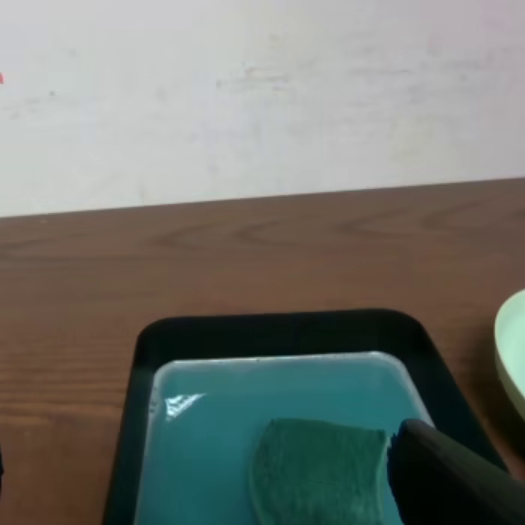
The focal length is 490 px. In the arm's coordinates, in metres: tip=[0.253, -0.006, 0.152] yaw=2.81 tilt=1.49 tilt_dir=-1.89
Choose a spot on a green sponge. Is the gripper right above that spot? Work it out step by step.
Green sponge: pixel (320, 458)
Going straight down, the gripper lands: below the image
Gap right in the image ~ 0.055 m
Gap up in the image ~ 0.100 m
Image right, in the arm's axes = (cos(yaw), sin(yaw)) = (cos(2.81), sin(2.81)) = (-0.946, 0.326)
Image up, in the arm's axes = (-sin(yaw), cos(yaw)) = (-0.326, -0.946)
Move = gap right * image right + gap up * image up = 0.055 * (-0.946, 0.326) + 0.100 * (-0.326, -0.946) = (-0.085, -0.077) m
New position = tip + move = (0.253, -0.006) + (-0.085, -0.077) = (0.168, -0.083) m
Length of the move = sqrt((-0.085)**2 + (-0.077)**2) = 0.115 m
Lined up (within 0.02 m)? 0.115 >= 0.02, so no
